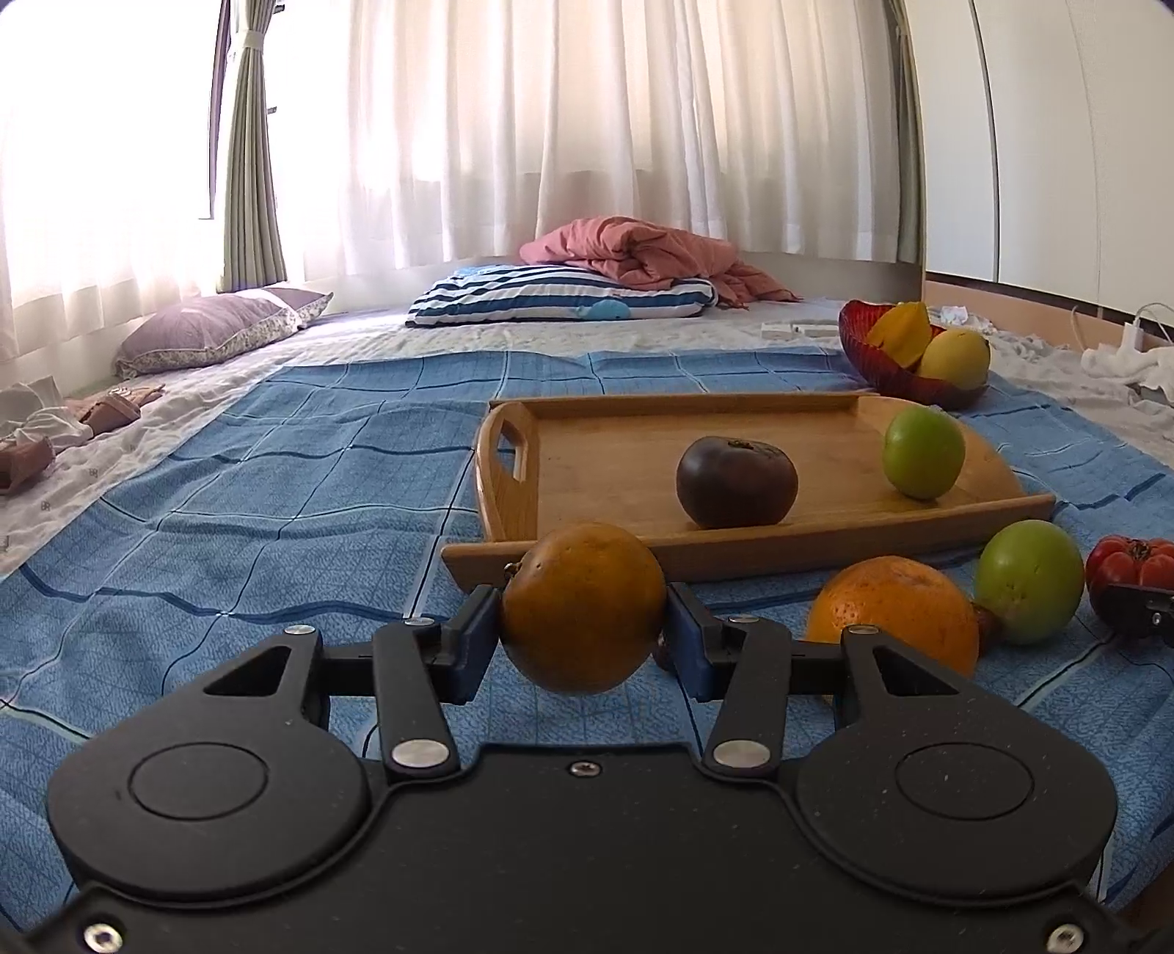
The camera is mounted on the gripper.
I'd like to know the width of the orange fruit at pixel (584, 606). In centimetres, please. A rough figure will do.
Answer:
4 centimetres.
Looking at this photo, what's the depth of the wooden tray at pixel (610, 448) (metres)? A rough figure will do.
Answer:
0.42 metres.
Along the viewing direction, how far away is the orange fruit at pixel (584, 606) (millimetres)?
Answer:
126 millimetres.
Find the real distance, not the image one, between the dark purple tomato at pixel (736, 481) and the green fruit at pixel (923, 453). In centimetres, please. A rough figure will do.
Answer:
14 centimetres.
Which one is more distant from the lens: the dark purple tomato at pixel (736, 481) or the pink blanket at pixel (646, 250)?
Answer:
The pink blanket.
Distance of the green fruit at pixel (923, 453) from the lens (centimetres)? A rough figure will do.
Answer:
30 centimetres.
